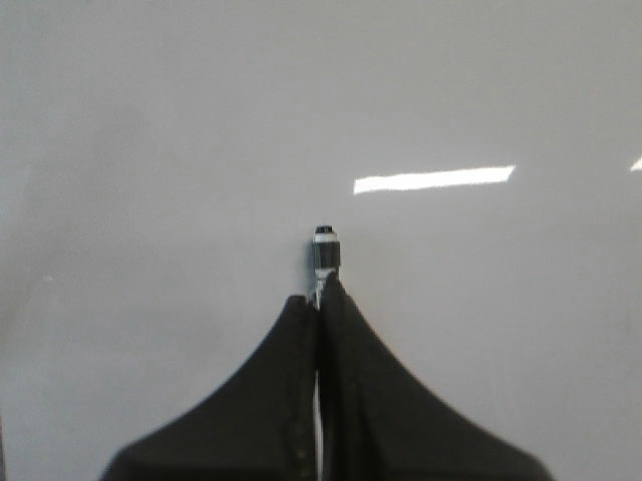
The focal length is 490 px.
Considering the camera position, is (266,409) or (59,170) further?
(59,170)

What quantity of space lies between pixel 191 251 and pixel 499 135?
0.26 metres

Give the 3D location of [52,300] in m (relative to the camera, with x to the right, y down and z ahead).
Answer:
(-0.215, 0.065, 0.396)

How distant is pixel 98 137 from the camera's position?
39.1 cm

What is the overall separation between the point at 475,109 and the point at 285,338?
0.34 meters

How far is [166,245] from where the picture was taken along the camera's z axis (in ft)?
1.30

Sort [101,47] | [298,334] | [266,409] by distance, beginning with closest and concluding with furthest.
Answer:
[266,409]
[298,334]
[101,47]

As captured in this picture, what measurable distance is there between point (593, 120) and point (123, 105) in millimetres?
373

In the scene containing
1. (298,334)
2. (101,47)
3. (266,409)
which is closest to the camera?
(266,409)

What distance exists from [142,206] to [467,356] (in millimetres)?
288

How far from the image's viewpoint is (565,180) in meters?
0.40

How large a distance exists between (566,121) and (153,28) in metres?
0.34

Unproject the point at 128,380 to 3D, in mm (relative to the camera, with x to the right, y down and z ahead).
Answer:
(-155, 131, 399)

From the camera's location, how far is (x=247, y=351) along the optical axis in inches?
15.77

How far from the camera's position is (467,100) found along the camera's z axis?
395 mm

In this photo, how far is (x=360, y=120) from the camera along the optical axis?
0.39 metres

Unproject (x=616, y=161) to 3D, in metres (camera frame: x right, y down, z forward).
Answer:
(0.236, -0.045, 0.397)

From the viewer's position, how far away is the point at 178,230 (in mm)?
395

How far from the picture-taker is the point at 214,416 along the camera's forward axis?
0.07 metres

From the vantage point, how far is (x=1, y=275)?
39.4cm

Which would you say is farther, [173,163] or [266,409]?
[173,163]

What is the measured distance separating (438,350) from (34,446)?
33.6 cm

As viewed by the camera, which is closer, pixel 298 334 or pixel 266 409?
pixel 266 409
